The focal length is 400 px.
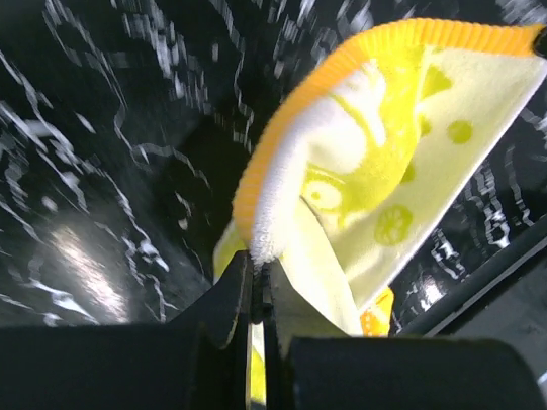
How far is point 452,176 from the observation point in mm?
217

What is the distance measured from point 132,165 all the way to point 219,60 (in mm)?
98

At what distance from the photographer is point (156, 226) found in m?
0.284

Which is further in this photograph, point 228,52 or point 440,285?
point 440,285

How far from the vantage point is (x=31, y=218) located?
0.257m

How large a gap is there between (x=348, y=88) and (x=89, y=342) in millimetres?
166

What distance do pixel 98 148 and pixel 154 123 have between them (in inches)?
1.62

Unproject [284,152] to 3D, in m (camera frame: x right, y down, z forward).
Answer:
(0.004, -0.019, 0.148)

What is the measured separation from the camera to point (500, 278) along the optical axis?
1.324 feet

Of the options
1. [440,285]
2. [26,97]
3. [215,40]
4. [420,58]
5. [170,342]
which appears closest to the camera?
[170,342]

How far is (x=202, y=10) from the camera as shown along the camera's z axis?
0.906ft

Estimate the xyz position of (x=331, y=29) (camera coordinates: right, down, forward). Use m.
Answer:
(0.045, -0.136, 0.308)

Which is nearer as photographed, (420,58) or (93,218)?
(420,58)

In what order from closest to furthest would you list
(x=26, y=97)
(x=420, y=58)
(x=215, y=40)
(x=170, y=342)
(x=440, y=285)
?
(x=170, y=342) → (x=420, y=58) → (x=26, y=97) → (x=215, y=40) → (x=440, y=285)

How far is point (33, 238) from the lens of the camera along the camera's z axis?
25.9 cm

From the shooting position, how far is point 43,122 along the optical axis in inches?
9.95

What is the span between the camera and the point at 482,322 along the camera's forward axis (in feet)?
1.304

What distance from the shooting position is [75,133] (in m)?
0.259

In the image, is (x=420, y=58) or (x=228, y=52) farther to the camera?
(x=228, y=52)

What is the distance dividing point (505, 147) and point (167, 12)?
0.324 m

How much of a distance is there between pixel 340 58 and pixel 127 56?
0.513 feet

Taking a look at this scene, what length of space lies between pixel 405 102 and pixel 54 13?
22.3 cm

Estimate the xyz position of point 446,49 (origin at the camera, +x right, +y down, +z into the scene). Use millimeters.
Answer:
(82, -74, 189)
